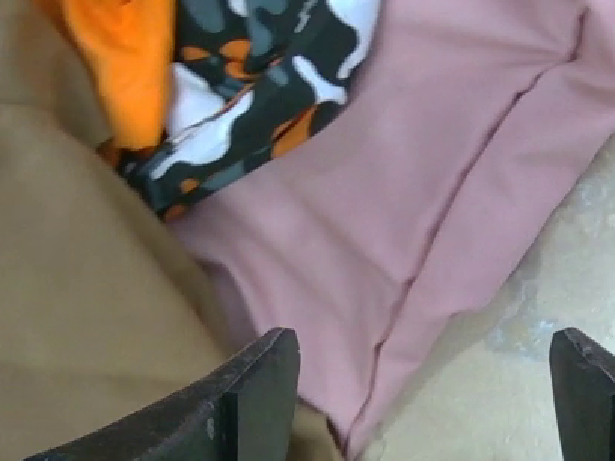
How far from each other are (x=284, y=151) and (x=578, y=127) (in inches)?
4.57

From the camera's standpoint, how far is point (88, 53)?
0.894 feet

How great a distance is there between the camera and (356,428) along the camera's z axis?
10.69 inches

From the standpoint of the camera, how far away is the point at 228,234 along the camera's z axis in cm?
29.7

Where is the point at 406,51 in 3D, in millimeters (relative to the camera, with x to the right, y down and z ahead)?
(36, -64, 239)

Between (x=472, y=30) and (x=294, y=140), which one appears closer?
(x=472, y=30)

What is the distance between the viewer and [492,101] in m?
0.22

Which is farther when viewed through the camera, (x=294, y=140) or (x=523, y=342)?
(x=294, y=140)

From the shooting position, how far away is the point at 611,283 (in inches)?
8.46

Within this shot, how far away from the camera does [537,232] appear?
22.0cm

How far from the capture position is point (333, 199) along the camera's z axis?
0.860ft

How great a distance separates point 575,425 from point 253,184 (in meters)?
0.19

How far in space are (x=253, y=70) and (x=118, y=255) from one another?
0.267 feet

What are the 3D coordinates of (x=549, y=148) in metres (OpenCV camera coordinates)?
(0.081, -0.028, 0.211)

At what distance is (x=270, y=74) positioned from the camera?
227mm

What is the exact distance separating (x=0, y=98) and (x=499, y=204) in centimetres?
16.7

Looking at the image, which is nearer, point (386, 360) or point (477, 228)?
point (477, 228)
